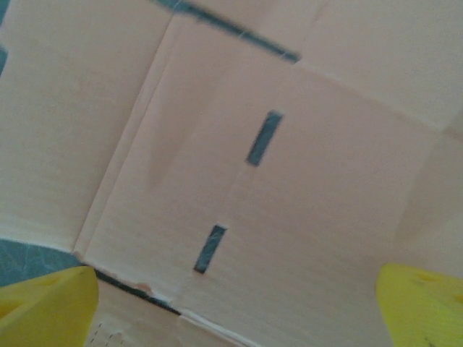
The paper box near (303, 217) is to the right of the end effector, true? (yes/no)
yes
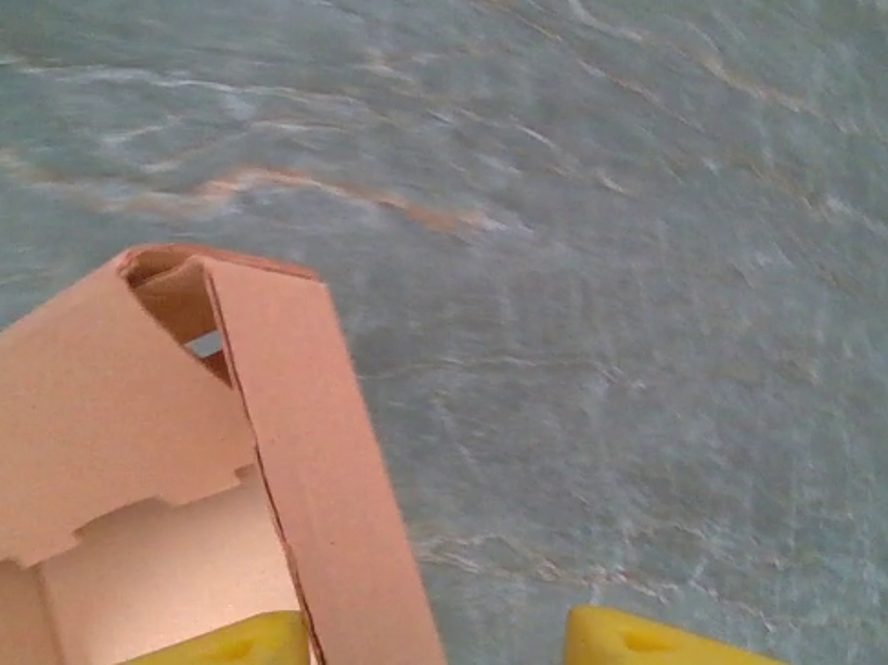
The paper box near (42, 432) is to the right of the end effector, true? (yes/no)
no
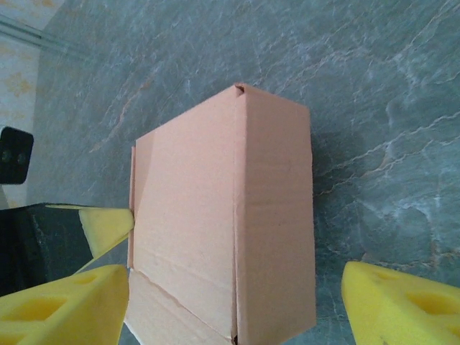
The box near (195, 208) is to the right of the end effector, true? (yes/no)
no
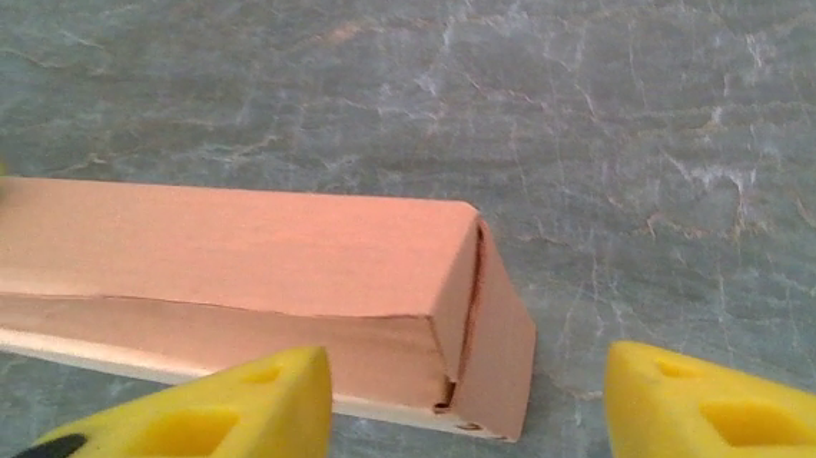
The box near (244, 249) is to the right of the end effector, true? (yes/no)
no
